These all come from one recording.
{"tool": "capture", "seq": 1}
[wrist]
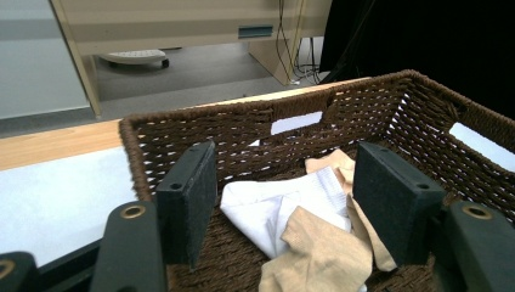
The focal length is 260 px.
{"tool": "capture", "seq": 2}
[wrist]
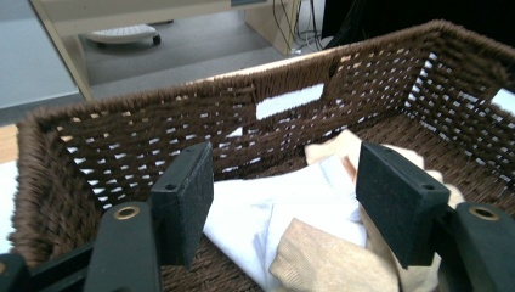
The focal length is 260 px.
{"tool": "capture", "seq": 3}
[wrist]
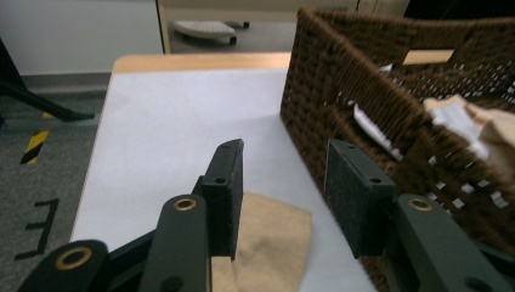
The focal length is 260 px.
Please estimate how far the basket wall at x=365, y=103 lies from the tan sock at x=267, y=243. 0.13 m
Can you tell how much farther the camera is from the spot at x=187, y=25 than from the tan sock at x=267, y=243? 1.63 m
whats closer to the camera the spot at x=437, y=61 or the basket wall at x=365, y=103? the basket wall at x=365, y=103
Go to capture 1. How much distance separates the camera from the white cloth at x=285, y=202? 0.27 m
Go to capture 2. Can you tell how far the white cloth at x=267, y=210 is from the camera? 0.21 m
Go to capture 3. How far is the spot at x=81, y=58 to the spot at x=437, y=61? 1.53 m
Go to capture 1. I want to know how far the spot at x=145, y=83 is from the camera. 1.69 m
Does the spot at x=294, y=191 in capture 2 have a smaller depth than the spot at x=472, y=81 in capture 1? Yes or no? yes
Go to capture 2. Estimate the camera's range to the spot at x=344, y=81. 0.26 m
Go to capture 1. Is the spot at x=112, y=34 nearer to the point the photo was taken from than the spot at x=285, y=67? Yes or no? yes
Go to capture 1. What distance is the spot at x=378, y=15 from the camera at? 1.35 m
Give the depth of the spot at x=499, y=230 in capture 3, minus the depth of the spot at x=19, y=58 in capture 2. -0.97 m
